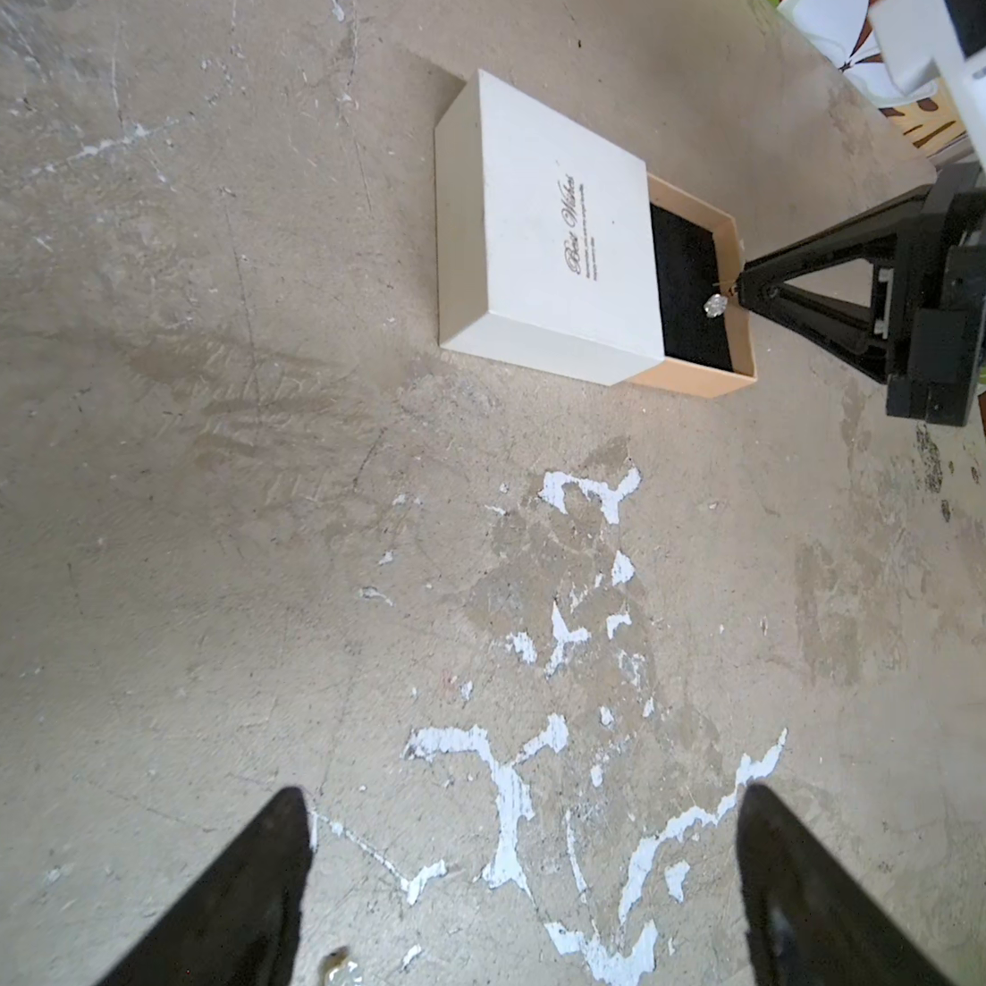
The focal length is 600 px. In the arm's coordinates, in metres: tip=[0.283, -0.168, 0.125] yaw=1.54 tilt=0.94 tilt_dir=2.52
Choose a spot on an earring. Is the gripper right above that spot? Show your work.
Earring: pixel (716, 304)
Going straight down, the gripper lands at: (307, 746)
Offset right in the picture ≈ 0.181 m
Offset up in the picture ≈ 0.189 m
Picture right, in the arm's axes = (cos(yaw), sin(yaw)) = (cos(1.54), sin(1.54)) = (0.031, 1.000)
Picture up, in the arm's axes = (-sin(yaw), cos(yaw)) = (-1.000, 0.031)
Move = offset right × picture right + offset up × picture up = 0.181 × (0.031, 1.000) + 0.189 × (-1.000, 0.031) = (-0.183, 0.187) m
Target = tip + move = (0.283, -0.168) + (-0.183, 0.187) = (0.100, 0.019) m
Length of the move = √((-0.183)² + 0.187²) = 0.262 m
Lined up (within 0.02 m)? 0.262 ≥ 0.02, so no
